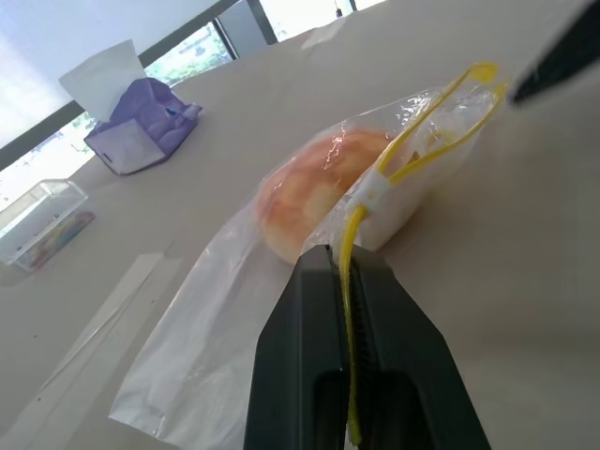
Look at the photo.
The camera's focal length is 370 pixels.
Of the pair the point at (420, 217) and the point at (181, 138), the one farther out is the point at (181, 138).
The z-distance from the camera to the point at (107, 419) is 182 millimeters.
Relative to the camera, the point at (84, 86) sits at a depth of 411 millimeters.
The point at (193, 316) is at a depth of 206 millimeters.
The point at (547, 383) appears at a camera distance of 112 millimeters.
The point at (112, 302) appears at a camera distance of 264 millimeters.
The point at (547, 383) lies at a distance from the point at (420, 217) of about 95 millimeters.
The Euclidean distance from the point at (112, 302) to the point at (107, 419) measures 99 millimeters.
